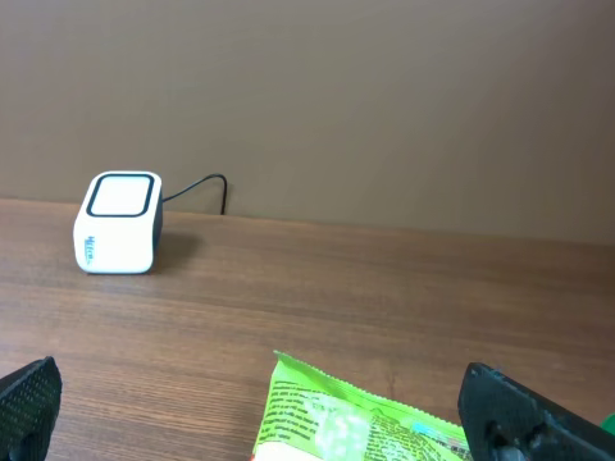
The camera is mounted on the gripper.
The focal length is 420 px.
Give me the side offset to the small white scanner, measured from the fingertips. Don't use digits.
six inches to the left

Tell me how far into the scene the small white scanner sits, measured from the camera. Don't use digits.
eighteen inches

